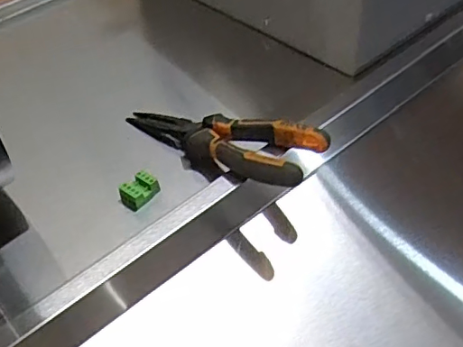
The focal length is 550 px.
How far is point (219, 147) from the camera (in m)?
0.491
